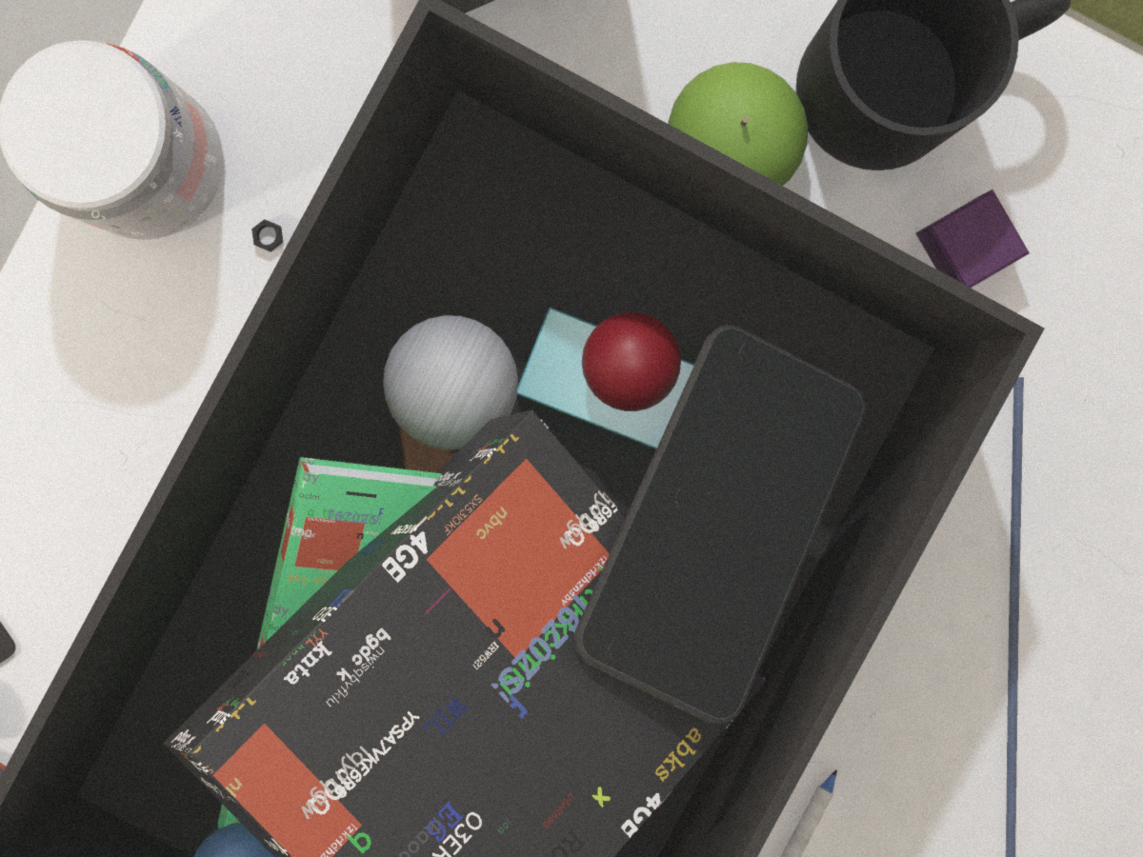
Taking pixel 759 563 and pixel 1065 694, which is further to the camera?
pixel 1065 694

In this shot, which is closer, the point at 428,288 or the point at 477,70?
the point at 477,70

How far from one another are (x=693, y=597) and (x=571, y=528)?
5.4 centimetres

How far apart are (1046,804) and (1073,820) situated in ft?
0.049

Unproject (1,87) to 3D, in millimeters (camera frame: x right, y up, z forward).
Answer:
(-544, 326, 1721)

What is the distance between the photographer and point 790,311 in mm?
831

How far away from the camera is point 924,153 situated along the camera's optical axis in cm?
80.1

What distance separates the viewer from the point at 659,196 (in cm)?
82.1

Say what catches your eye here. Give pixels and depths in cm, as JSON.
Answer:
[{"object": "box", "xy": [451, 684], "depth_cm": 66.2}, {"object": "mug", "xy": [910, 72], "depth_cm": 82.9}]

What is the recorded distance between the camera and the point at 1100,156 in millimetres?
833

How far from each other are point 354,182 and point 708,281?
0.653ft

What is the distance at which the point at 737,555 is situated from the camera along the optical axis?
69.4cm

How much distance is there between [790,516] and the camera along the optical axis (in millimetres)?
701

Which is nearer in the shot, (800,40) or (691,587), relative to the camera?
(691,587)

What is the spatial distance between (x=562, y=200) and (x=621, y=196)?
0.027 metres

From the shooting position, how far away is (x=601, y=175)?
83.0cm

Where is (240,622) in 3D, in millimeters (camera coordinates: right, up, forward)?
(-153, -89, 832)

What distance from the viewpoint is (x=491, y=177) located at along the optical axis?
2.723 feet
